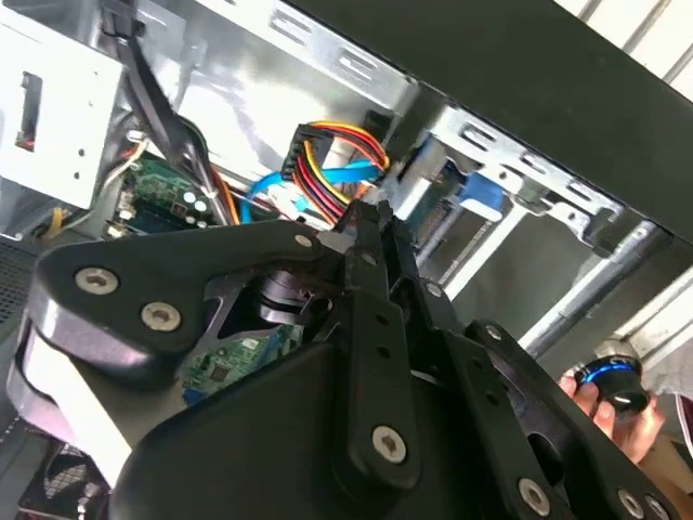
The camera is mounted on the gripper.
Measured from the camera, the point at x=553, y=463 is 95 millimeters away.
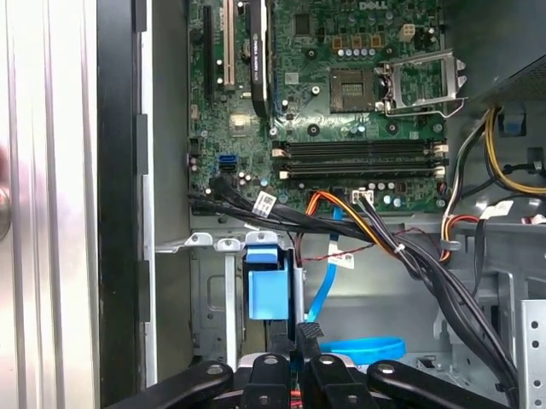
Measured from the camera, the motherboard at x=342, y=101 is 330 millimeters away.
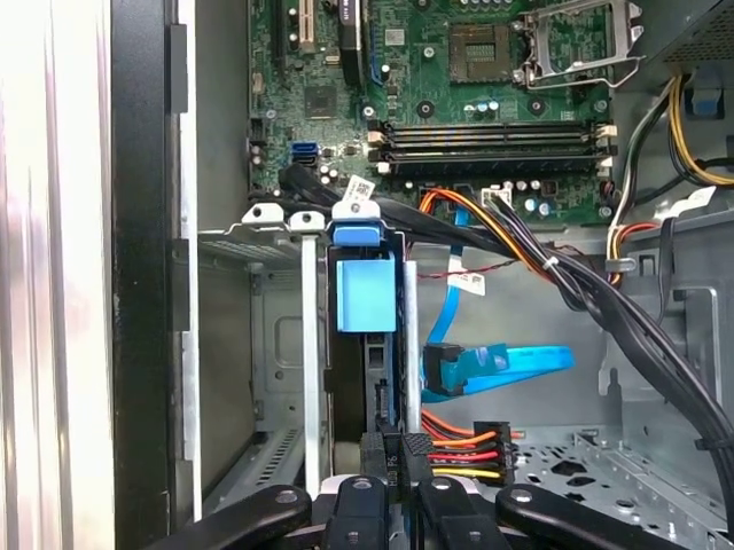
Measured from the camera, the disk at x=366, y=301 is 168 millimeters away.
